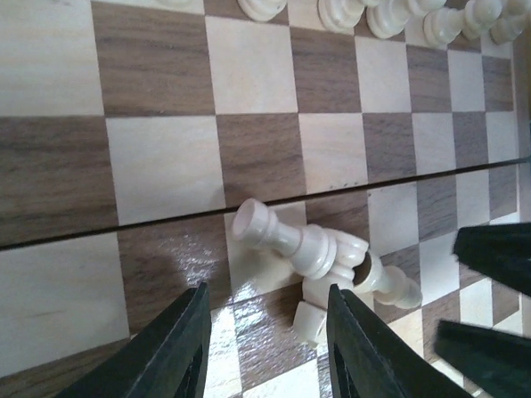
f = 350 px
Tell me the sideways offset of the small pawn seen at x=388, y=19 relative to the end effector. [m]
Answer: right 0.044 meters
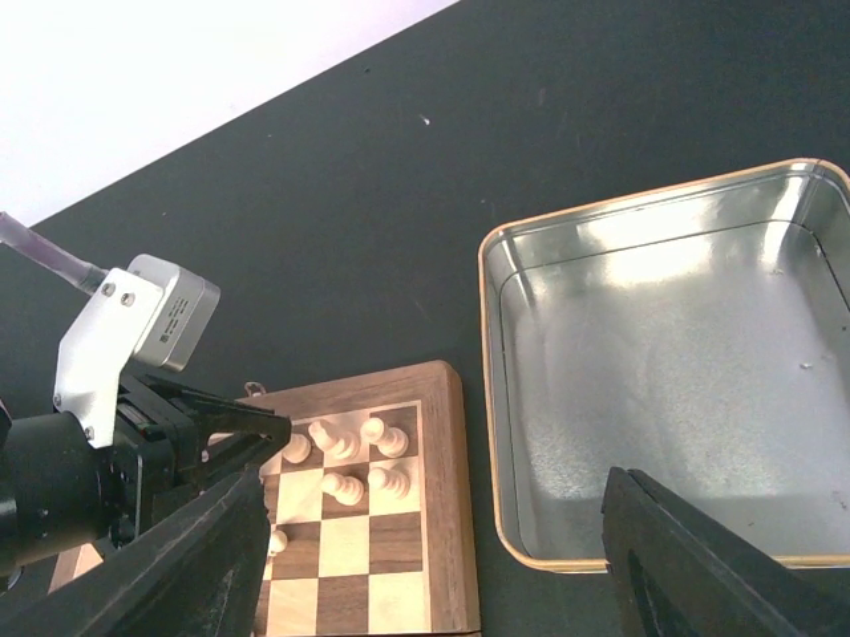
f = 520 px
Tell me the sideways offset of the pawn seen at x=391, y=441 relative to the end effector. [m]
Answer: left 0.021 meters
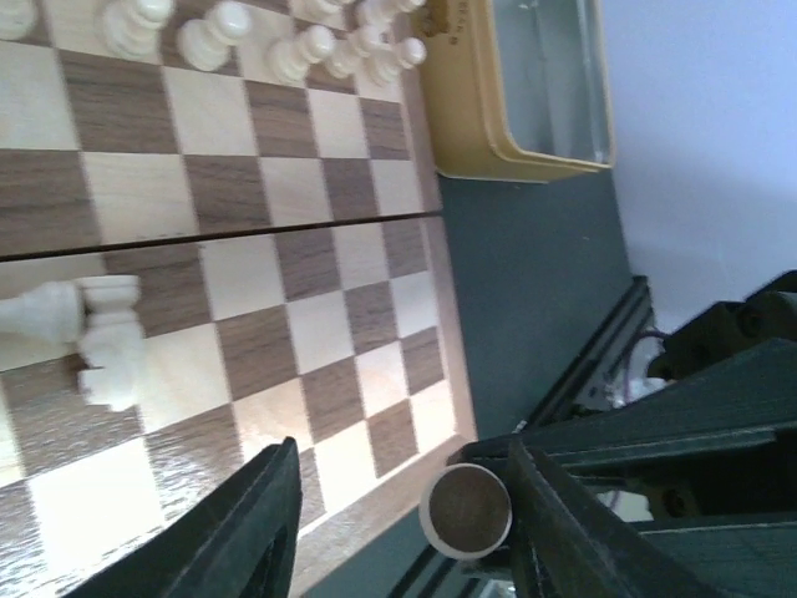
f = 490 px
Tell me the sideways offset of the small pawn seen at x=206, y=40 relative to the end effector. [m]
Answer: left 0.068 meters
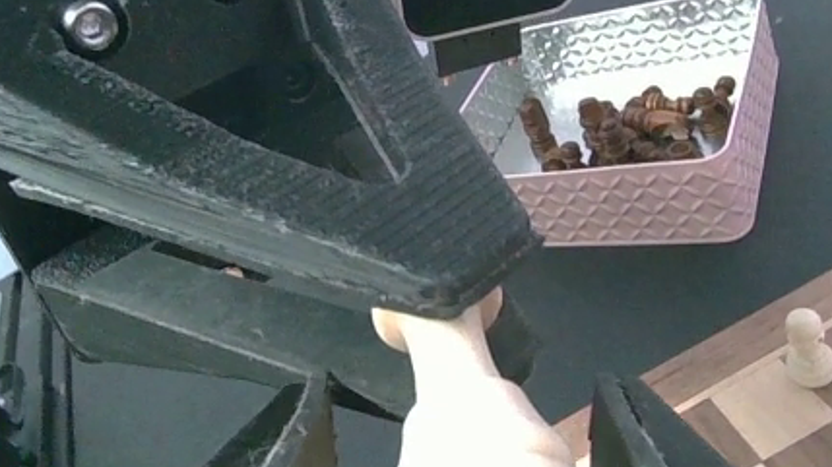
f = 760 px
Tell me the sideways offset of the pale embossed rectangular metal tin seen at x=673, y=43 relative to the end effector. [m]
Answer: right 0.143 meters
